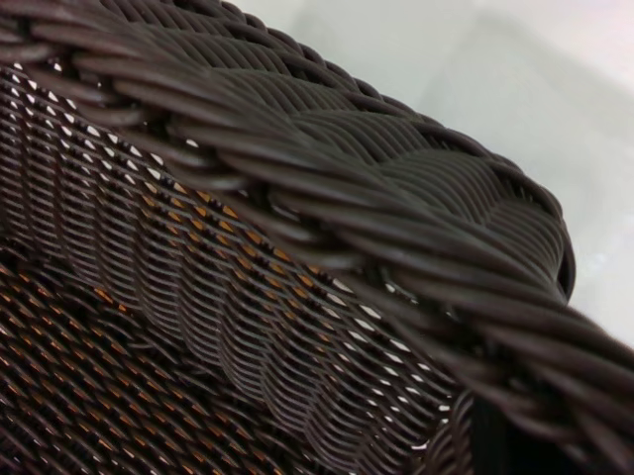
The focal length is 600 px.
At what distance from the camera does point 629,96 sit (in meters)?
0.316

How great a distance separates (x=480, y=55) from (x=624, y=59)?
78 millimetres

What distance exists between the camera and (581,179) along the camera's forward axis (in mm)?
332

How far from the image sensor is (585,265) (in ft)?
1.093

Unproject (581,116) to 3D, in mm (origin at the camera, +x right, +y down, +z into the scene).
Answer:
(146, -69, 330)

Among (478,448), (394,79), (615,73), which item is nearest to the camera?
(478,448)

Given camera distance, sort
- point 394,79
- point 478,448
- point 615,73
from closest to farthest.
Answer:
1. point 478,448
2. point 615,73
3. point 394,79

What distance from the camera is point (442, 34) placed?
1.231ft

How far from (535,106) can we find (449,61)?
6.2 centimetres

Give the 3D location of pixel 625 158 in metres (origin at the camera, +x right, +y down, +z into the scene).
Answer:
(0.164, -0.044, 0.319)

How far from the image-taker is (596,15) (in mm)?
323

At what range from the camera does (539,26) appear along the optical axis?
34.0 centimetres

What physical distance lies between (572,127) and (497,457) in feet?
0.933

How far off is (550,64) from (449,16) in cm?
7.1

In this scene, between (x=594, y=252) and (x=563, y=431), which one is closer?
(x=563, y=431)

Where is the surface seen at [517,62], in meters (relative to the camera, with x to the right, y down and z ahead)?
(0.118, -0.103, 0.348)

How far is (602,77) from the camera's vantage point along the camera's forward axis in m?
0.322

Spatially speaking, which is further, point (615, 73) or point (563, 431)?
point (615, 73)

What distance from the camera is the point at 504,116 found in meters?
0.354

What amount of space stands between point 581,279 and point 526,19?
0.150m

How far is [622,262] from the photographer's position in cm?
32.2

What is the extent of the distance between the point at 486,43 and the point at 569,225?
4.62 inches
